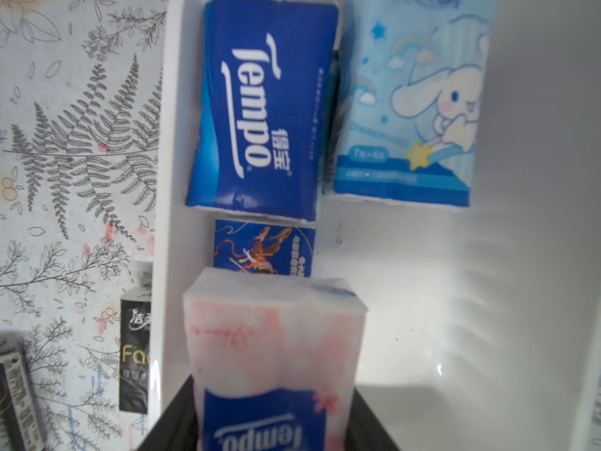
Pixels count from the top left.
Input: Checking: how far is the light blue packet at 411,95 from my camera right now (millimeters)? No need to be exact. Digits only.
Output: 99
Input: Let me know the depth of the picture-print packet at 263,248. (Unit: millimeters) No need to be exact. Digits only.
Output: 121
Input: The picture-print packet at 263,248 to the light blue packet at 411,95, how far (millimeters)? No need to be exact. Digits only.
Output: 78
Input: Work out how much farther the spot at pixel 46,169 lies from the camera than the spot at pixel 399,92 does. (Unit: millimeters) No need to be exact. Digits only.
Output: 49
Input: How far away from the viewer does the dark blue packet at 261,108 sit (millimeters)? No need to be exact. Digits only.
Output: 95
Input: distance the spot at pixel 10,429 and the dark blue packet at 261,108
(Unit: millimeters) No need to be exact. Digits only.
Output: 221
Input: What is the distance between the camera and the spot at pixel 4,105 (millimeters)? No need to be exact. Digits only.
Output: 143
